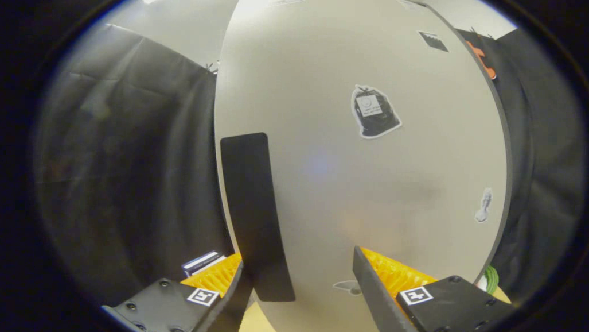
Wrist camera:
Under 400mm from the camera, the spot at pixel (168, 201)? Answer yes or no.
No.
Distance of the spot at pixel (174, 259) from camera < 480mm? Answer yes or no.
No.
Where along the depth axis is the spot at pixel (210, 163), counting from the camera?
903mm.
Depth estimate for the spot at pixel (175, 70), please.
679mm.
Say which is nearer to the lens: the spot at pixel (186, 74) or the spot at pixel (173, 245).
The spot at pixel (173, 245).
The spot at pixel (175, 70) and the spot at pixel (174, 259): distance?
1010mm.
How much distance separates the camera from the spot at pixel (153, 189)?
627mm.
